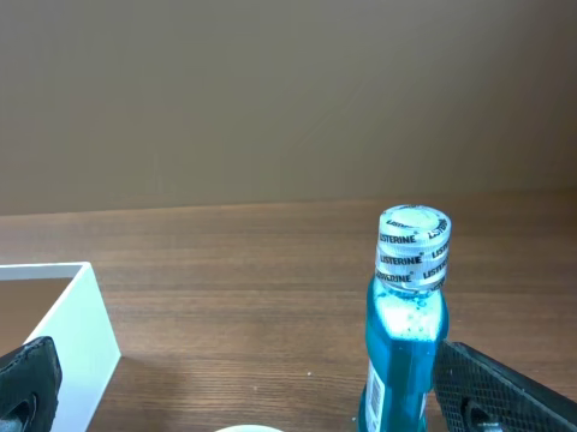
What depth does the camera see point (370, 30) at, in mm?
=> approximately 513 millimetres
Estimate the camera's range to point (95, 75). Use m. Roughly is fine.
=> approximately 0.53 metres
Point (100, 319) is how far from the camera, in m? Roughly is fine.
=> approximately 0.31 metres
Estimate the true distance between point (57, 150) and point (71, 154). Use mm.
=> approximately 23 millimetres
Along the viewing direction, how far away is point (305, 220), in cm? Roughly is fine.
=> approximately 57 centimetres
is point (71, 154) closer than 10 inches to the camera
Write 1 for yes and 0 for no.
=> 0
